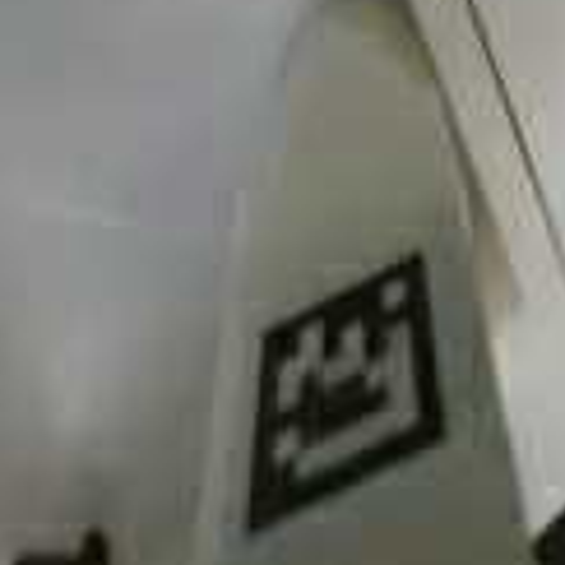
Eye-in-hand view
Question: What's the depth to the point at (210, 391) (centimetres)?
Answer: ~15.4 cm

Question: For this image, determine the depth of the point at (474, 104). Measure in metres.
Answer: ~0.108 m

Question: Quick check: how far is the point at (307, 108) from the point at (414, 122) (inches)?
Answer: ~0.8 in

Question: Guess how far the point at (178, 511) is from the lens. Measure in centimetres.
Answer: ~16.3 cm

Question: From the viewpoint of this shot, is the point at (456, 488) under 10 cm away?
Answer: yes

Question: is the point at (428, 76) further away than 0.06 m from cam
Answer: yes

